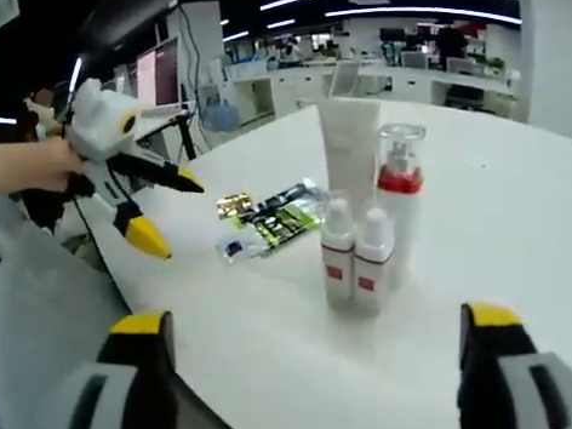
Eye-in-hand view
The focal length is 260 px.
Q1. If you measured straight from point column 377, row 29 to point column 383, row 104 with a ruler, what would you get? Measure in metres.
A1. Estimated: 4.836 metres.

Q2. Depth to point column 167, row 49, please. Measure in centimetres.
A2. Around 59.8 centimetres.

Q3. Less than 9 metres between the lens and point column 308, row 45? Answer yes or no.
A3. Yes

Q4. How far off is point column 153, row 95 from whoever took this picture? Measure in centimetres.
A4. Roughly 71.9 centimetres.

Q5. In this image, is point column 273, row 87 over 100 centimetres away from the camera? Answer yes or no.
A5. Yes

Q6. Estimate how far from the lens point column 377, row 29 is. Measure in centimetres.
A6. Point column 377, row 29 sits about 404.5 centimetres away.

